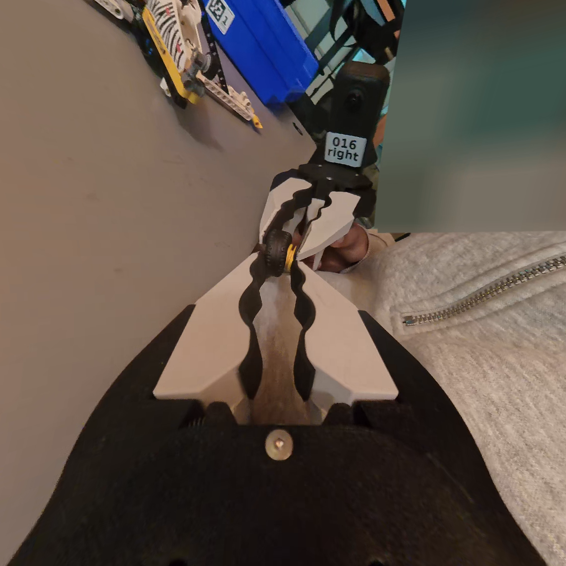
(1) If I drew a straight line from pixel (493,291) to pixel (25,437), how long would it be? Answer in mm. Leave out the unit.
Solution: 198
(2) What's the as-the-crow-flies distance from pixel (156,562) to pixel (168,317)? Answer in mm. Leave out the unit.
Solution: 102
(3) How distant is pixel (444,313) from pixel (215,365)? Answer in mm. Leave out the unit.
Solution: 127
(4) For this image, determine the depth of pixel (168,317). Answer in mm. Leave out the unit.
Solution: 127
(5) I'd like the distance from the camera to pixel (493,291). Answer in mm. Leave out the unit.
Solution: 119
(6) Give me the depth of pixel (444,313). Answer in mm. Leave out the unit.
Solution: 133
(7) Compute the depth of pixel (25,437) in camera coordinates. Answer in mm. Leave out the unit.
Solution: 75
